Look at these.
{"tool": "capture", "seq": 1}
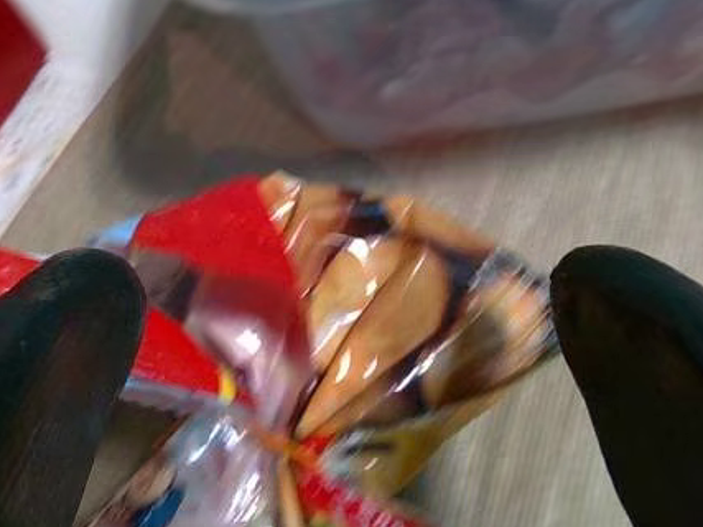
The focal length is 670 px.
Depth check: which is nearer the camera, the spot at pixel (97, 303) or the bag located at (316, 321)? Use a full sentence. Between the spot at pixel (97, 303) and the bag located at (316, 321), the one closer to the camera is the spot at pixel (97, 303).
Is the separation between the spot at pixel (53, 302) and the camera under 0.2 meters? yes
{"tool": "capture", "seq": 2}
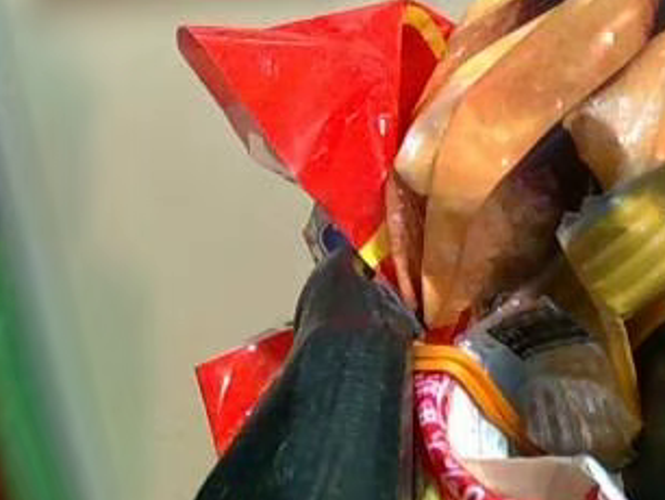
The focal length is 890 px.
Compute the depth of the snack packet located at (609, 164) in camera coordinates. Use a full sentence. Measured from the camera, the snack packet located at (609, 164) is 0.072 meters away.
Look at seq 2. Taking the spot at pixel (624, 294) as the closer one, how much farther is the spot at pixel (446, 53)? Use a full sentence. The distance from the camera to the spot at pixel (446, 53) exceeds that to the spot at pixel (624, 294) by 0.026 meters.
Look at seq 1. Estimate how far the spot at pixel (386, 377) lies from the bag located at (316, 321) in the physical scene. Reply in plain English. Straight-line distance, the bag located at (316, 321) to the spot at pixel (386, 377): 0.016 meters.
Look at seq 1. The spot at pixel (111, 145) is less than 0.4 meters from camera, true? yes
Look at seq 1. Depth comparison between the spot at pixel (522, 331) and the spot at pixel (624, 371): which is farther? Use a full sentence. Comparing the spot at pixel (522, 331) with the spot at pixel (624, 371), the object at greater depth is the spot at pixel (522, 331).
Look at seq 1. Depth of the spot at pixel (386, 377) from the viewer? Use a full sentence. The distance between the lens and the spot at pixel (386, 377) is 0.124 meters.
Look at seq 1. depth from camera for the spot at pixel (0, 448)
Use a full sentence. The camera sees the spot at pixel (0, 448) at a depth of 0.060 meters.
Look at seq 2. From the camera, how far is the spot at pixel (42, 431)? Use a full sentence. From the look of it, the spot at pixel (42, 431) is 0.787 meters from the camera.
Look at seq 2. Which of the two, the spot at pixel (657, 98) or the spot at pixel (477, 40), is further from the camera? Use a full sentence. For the spot at pixel (657, 98) versus the spot at pixel (477, 40), the deeper object is the spot at pixel (477, 40).
